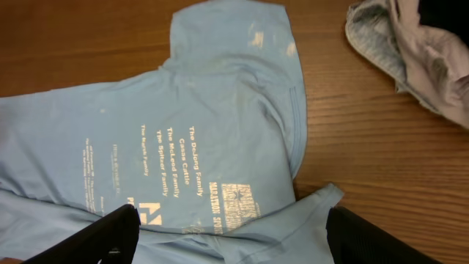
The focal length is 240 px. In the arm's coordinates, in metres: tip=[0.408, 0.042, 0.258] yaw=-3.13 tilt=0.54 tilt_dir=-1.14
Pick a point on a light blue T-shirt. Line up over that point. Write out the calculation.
Light blue T-shirt: pixel (176, 141)
Where the gripper would land: (275, 165)
Error right in the image ≈ -0.162 m
Error up in the image ≈ 0.034 m
Image right, in the arm's axes = (cos(yaw), sin(yaw)) = (cos(-3.13), sin(-3.13)) = (-1.000, -0.012)
Image up, in the arm's axes = (-sin(yaw), cos(yaw)) = (0.012, -1.000)
Move = error right × image right + error up × image up = -0.162 × (-1.000, -0.012) + 0.034 × (0.012, -1.000) = (0.162, -0.032) m
New position = tip + move = (0.408, 0.042) + (0.162, -0.032) = (0.570, 0.010) m
Length of the move = √(0.162² + (-0.032)²) = 0.165 m
Already lined up (within 0.02 m)? 0.165 ≥ 0.02, so no
